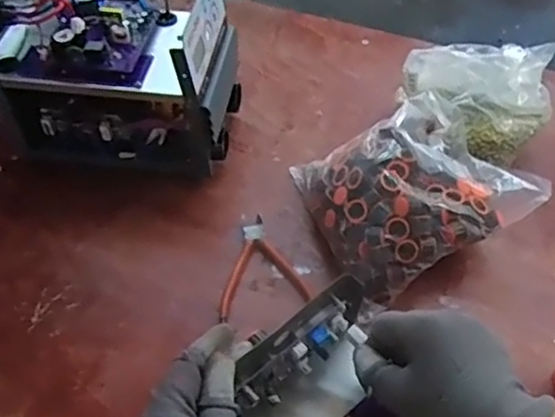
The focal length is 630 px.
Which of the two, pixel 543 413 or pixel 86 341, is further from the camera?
pixel 86 341

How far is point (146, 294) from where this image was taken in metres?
0.65

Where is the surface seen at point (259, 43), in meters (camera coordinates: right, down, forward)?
(-0.025, -0.234, 0.915)

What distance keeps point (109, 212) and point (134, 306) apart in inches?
4.93

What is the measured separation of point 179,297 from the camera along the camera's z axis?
647mm

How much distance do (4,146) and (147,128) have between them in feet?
0.83

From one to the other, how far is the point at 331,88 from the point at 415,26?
12.27 inches

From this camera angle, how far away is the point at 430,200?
624mm

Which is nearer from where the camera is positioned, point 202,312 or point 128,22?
point 202,312

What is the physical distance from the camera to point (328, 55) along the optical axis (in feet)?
3.00

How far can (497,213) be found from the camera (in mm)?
649

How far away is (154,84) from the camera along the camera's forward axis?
0.67 metres

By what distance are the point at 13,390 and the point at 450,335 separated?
41.9cm

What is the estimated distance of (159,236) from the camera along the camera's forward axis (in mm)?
697

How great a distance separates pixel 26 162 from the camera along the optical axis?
0.76 metres

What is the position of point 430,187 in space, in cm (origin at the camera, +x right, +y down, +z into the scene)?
(16.2, -2.2, 66.3)

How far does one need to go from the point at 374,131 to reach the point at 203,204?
0.21 meters

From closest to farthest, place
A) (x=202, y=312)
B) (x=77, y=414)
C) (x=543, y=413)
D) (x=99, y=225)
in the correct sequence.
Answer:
1. (x=543, y=413)
2. (x=77, y=414)
3. (x=202, y=312)
4. (x=99, y=225)

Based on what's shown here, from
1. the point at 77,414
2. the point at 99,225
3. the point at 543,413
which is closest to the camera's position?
the point at 543,413

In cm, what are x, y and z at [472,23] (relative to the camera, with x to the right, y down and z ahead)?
(34.0, -32.2, 110.5)

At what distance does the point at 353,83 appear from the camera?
86.9 centimetres

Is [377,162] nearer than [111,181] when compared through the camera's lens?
Yes

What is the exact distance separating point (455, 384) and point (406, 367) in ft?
0.10
